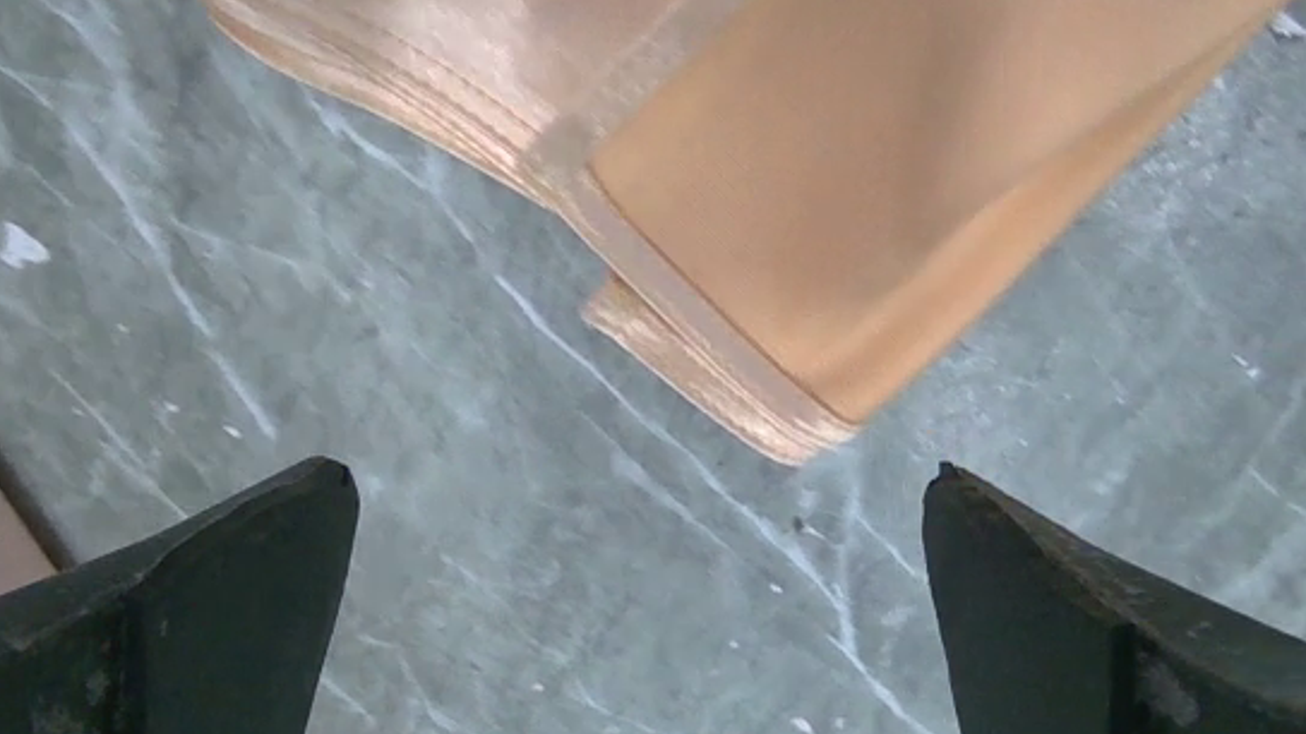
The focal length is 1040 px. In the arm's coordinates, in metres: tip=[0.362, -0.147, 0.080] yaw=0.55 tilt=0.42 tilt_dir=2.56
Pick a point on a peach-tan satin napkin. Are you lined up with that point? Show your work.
Peach-tan satin napkin: at (807, 17)
Where the gripper would land: (695, 320)
Offset right in the image ≈ 0.016 m
Offset up in the image ≈ 0.056 m
Image right, in the arm's axes = (cos(yaw), sin(yaw)) = (cos(0.55), sin(0.55)) = (0.853, 0.523)
Image up, in the arm's axes = (-sin(yaw), cos(yaw)) = (-0.523, 0.853)
Move = offset right × image right + offset up × image up = 0.016 × (0.853, 0.523) + 0.056 × (-0.523, 0.853) = (-0.016, 0.056) m
Goal = tip + move = (0.362, -0.147) + (-0.016, 0.056) = (0.346, -0.091) m
Length of the move = √((-0.016)² + 0.056²) = 0.058 m
Lined up (within 0.02 m)? 0.058 ≥ 0.02, so no
